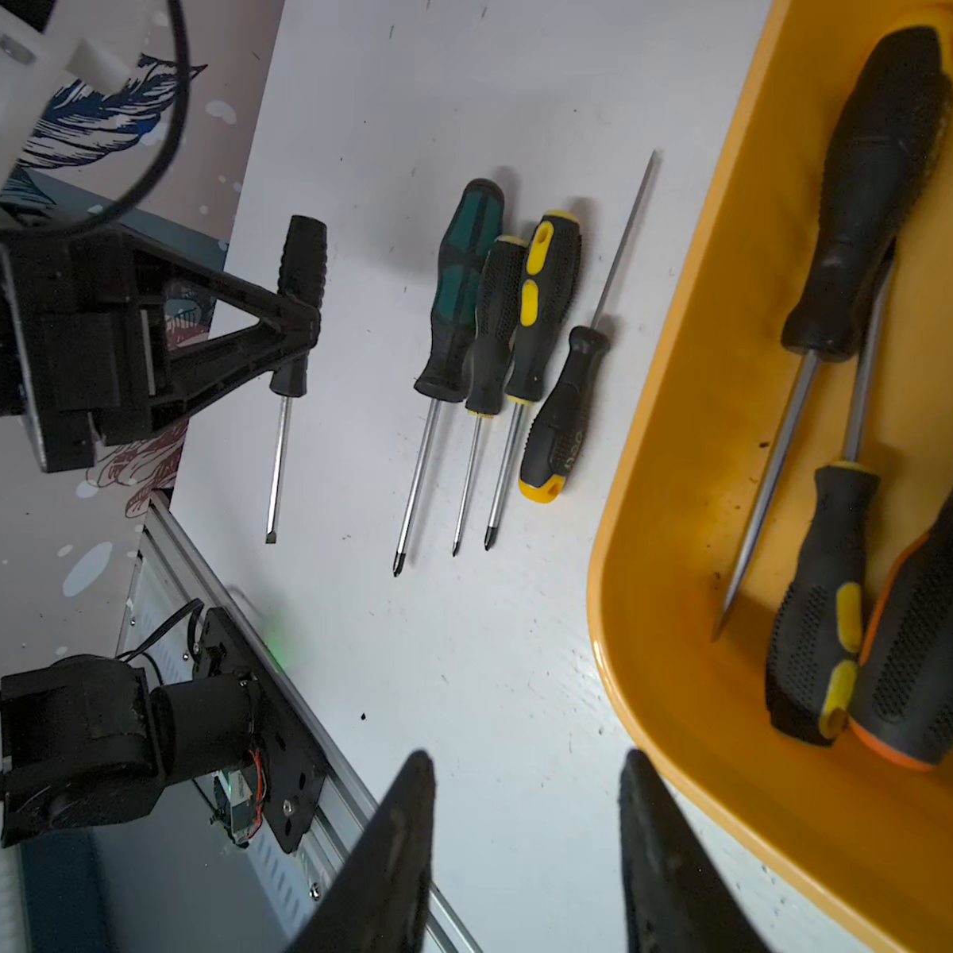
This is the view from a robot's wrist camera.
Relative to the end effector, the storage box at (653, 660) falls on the right.
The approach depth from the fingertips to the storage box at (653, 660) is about 7.0cm.
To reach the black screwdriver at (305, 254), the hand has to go left.
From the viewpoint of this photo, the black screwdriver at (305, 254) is 21.7cm away.
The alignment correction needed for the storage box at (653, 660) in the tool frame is 4.4cm right and 4.3cm down.
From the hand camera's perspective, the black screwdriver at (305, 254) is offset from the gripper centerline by 6.5cm up.
